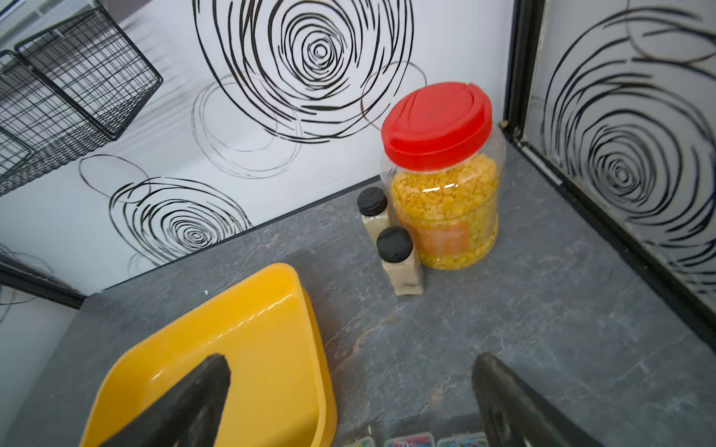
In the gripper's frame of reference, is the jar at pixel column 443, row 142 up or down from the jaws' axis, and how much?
4.8 cm up
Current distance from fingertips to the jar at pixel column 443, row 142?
roughly 19.5 cm
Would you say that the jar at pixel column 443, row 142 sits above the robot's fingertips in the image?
yes
